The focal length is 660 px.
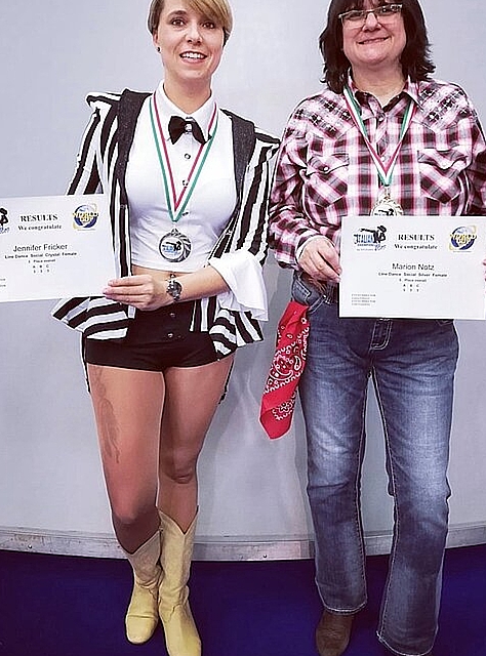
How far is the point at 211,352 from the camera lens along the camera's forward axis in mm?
1698

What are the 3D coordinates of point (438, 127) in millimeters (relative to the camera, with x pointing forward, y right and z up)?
(1540, 452, 464)

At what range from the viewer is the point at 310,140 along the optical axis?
160cm

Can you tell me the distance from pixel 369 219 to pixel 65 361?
1.38m

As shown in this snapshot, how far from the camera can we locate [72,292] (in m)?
1.54

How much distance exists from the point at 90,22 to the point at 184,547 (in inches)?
67.5

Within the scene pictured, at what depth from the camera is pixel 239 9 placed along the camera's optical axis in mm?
2182

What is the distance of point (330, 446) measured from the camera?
5.67 ft

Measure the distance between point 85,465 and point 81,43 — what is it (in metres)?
1.49

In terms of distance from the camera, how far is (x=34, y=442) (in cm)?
246

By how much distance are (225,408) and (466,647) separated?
42.7 inches

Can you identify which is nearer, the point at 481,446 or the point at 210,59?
the point at 210,59

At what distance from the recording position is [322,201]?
158 centimetres

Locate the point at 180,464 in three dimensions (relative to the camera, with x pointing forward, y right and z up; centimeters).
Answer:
(184, -18, -39)

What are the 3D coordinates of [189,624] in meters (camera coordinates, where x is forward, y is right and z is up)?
(1.98, -0.16, -0.90)

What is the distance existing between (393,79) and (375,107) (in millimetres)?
93

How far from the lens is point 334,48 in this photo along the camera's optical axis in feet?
5.36

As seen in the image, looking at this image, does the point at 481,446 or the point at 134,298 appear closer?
the point at 134,298

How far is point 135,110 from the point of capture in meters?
1.63

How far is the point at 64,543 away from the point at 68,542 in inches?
0.7

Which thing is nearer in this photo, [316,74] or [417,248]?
[417,248]
